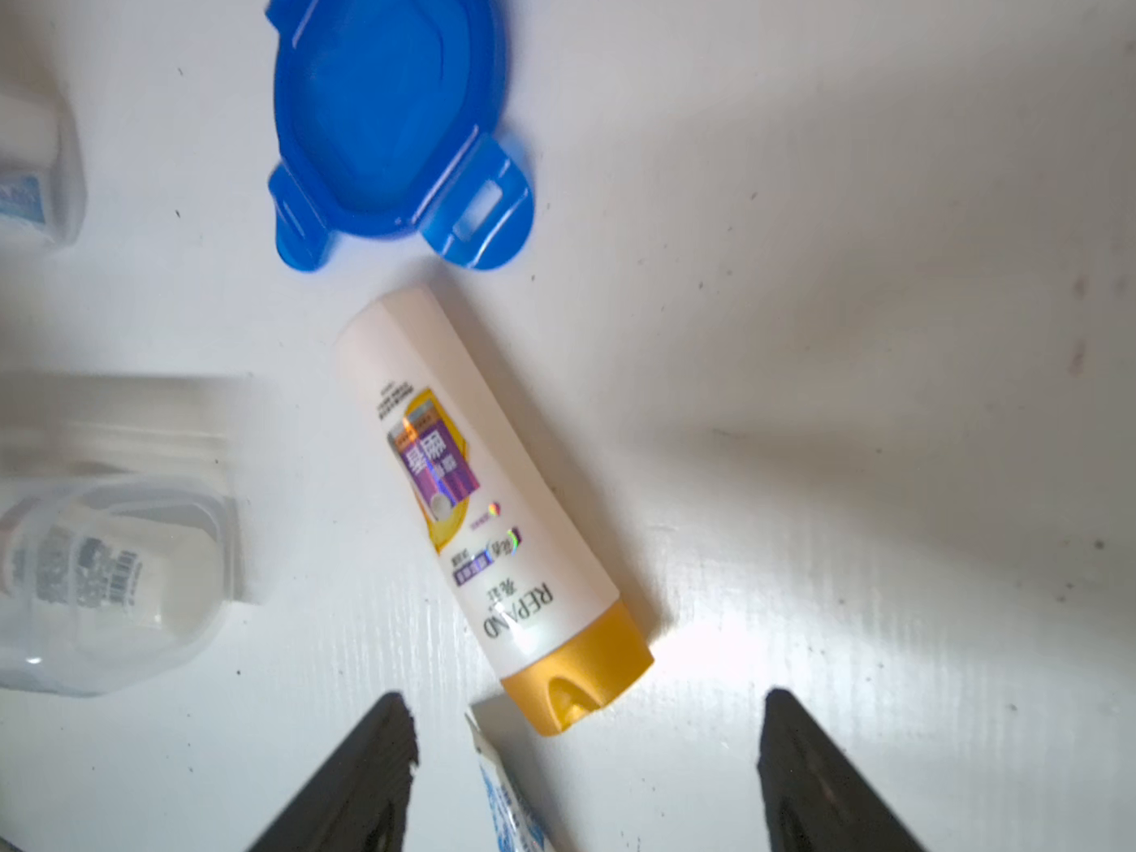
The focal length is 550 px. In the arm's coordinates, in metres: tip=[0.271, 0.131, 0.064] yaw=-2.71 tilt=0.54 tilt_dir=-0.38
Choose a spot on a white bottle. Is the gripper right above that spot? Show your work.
White bottle: at (539, 601)
Where the gripper would land: (663, 594)
Error right in the picture ≈ -0.026 m
Error up in the picture ≈ 0.002 m
Picture right, in the arm's axes = (cos(yaw), sin(yaw)) = (cos(-2.71), sin(-2.71)) = (-0.908, -0.418)
Picture up, in the arm's axes = (-sin(yaw), cos(yaw)) = (0.418, -0.908)
Move = error right × picture right + error up × picture up = -0.026 × (-0.908, -0.418) + 0.002 × (0.418, -0.908) = (0.024, 0.009) m
Goal = tip + move = (0.271, 0.131) + (0.024, 0.009) = (0.295, 0.140) m
Length of the move = √(0.024² + 0.009²) = 0.026 m
Lined up (within 0.02 m)? 0.026 ≥ 0.02, so no
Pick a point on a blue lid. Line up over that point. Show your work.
Blue lid: at (382, 12)
Where the gripper would land: (663, 594)
Error right in the picture ≈ -0.082 m
Error up in the picture ≈ 0.152 m
Picture right, in the arm's axes = (cos(yaw), sin(yaw)) = (cos(-2.71), sin(-2.71)) = (-0.908, -0.418)
Picture up, in the arm's axes = (-sin(yaw), cos(yaw)) = (0.418, -0.908)
Move = error right × picture right + error up × picture up = -0.082 × (-0.908, -0.418) + 0.152 × (0.418, -0.908) = (0.138, -0.104) m
Goal = tip + move = (0.271, 0.131) + (0.138, -0.104) = (0.409, 0.027) m
Length of the move = √(0.138² + (-0.104)²) = 0.173 m
Lined up before moving (within 0.02 m)? 0.173 ≥ 0.02, so no
